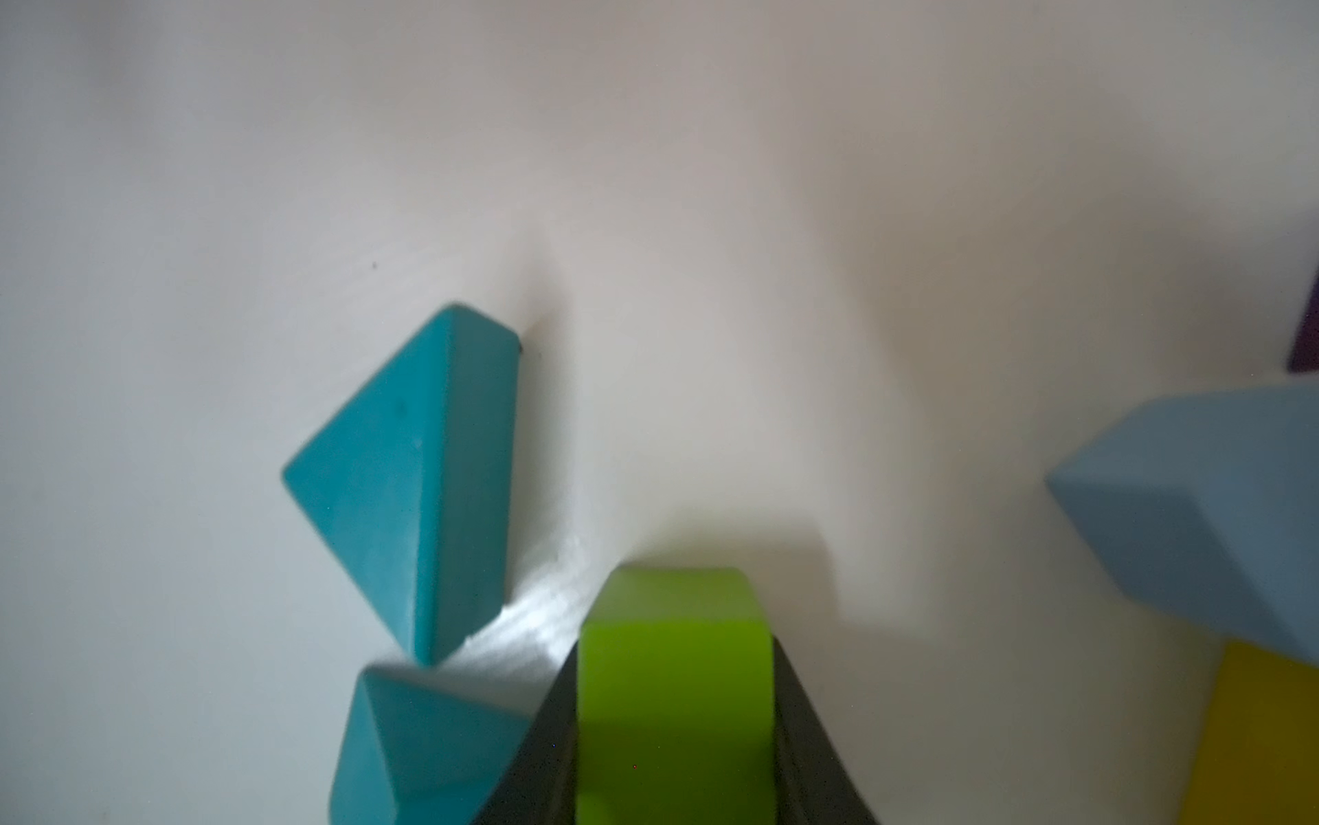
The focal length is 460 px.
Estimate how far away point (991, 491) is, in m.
0.10
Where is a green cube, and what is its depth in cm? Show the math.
Pixel: (674, 685)
Edges: (576, 696), (773, 696)
Apparent size = 773 − 576 = 197 px
Physical size ≈ 3.1 cm
Distance = focal length × physical size ÷ apparent size = 460 × 3.1 ÷ 197 = 7.2 cm
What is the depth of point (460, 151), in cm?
10.6
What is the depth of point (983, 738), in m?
0.10
